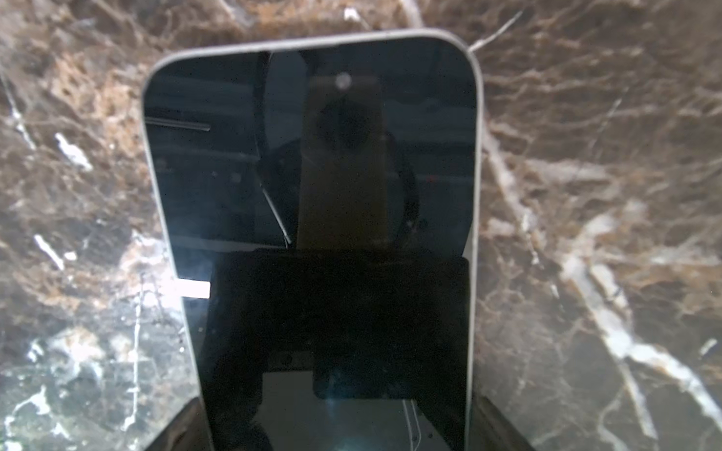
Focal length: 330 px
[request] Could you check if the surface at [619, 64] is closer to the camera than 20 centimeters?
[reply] yes
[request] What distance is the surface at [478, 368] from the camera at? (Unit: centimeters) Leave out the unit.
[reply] 9.6
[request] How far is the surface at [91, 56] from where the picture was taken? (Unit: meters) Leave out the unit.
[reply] 0.073
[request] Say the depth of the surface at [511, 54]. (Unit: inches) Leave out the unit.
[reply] 3.0
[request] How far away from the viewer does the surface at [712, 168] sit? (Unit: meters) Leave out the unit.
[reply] 0.085
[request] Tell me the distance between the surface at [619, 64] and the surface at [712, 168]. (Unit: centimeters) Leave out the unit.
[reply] 3.5
